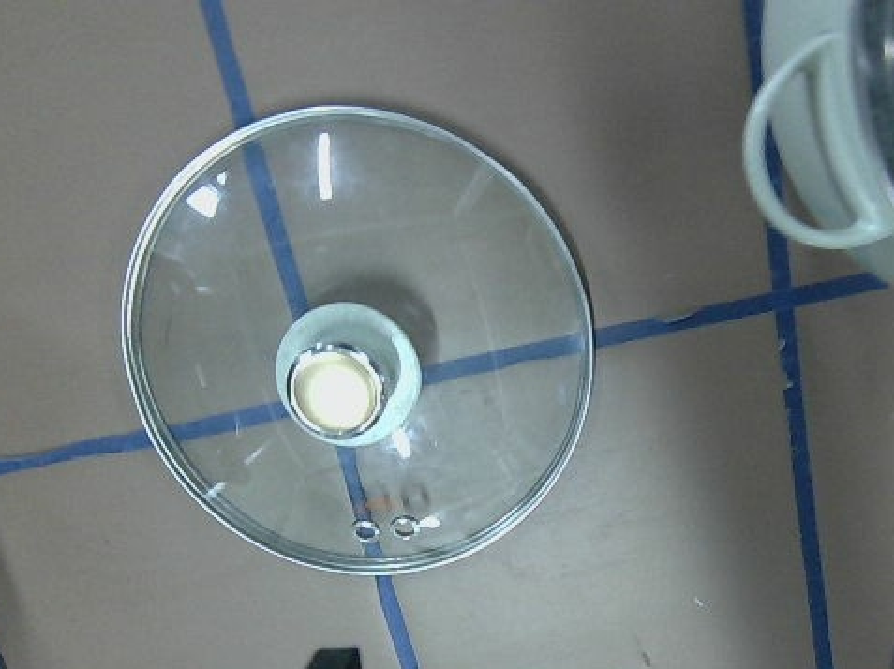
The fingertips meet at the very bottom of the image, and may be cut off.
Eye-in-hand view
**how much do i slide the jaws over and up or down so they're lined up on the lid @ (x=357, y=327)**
11.1 centimeters to the left, then 4.2 centimeters up

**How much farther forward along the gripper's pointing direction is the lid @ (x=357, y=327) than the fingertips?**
25.0 centimeters

